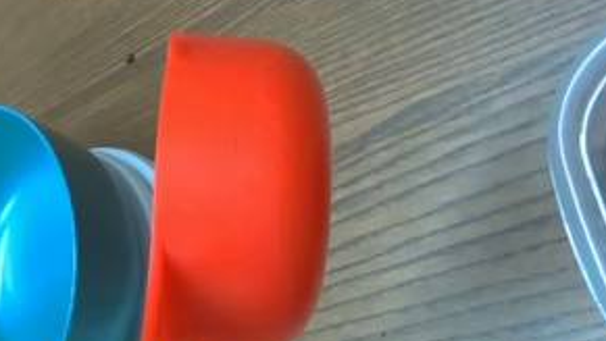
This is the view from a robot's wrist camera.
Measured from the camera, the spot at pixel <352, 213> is 32.8 cm away.
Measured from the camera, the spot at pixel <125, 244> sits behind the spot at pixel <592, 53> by 9.3 cm.
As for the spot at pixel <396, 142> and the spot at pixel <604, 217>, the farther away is the spot at pixel <396, 142>.
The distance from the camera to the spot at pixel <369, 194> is 32.6 cm.
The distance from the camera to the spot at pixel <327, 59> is 34.9 cm.
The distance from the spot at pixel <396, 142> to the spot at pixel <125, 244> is 13.4 cm.
